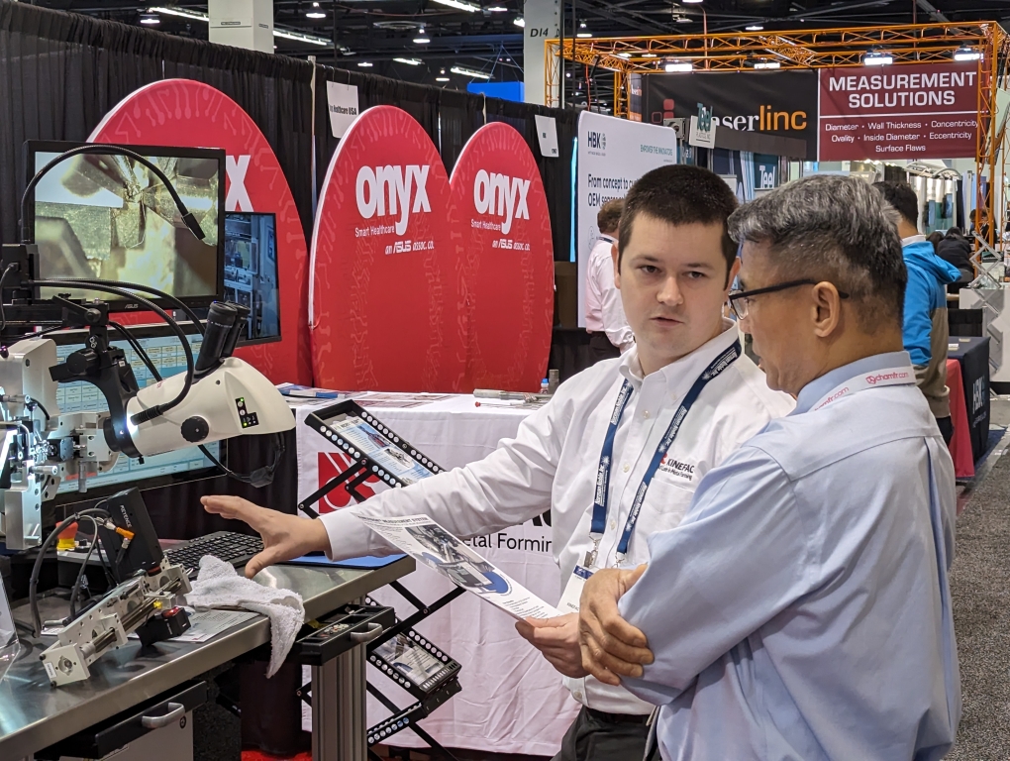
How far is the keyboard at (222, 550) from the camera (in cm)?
228.3
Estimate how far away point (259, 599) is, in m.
1.979
